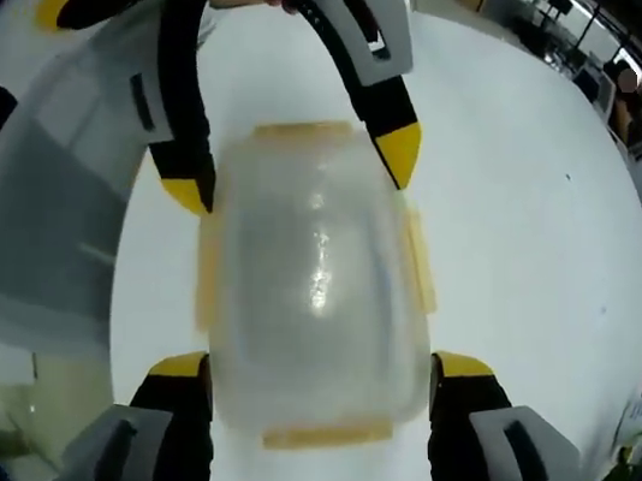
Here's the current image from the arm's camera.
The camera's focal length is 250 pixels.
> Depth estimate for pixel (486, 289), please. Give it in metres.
0.192
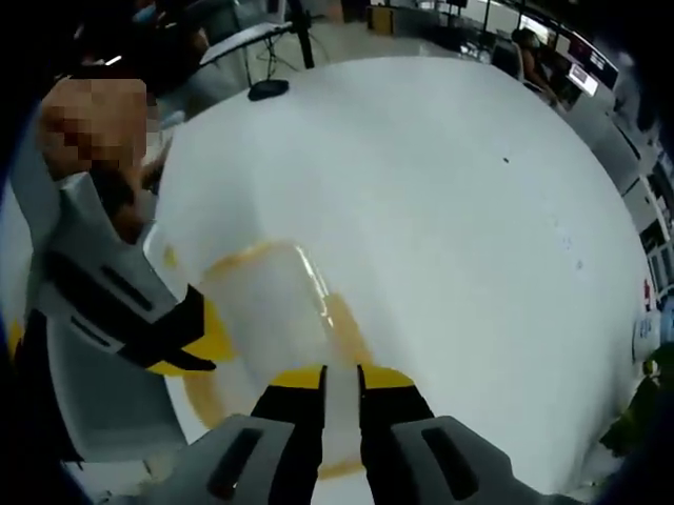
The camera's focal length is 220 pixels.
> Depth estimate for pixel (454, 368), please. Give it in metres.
0.178
